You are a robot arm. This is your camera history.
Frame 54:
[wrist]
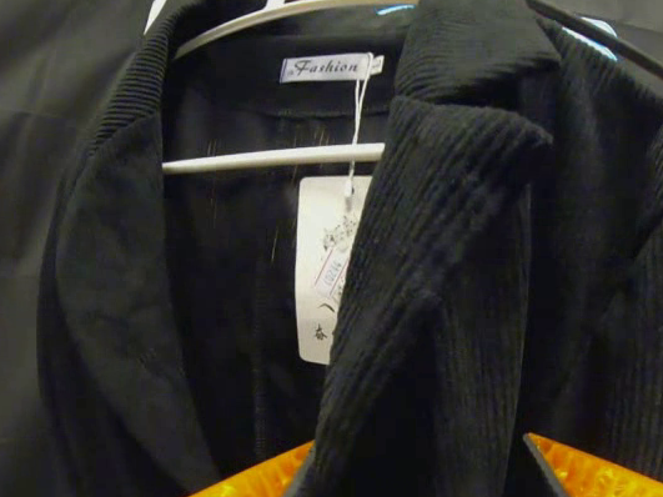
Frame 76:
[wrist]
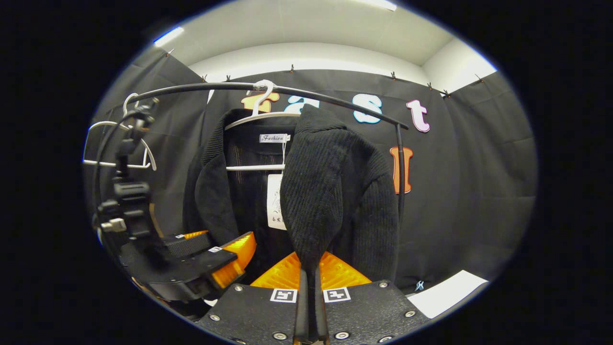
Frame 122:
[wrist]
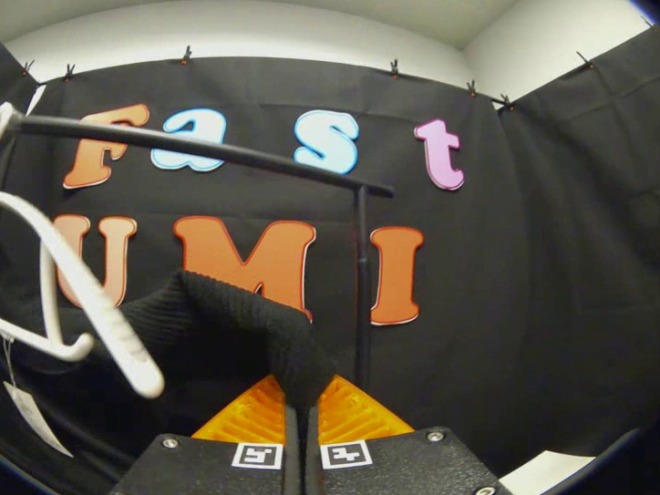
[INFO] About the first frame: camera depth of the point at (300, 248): 184 mm
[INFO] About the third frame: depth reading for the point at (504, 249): 903 mm
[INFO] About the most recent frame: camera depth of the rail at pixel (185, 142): 219 mm
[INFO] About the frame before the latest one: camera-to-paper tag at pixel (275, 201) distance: 233 mm
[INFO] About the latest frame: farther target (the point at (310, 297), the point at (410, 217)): The point at (410, 217)
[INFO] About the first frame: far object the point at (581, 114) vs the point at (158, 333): The point at (158, 333)
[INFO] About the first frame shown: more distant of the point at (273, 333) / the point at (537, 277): The point at (273, 333)
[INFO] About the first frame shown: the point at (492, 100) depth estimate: 100 mm
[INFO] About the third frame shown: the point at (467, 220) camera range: 886 mm
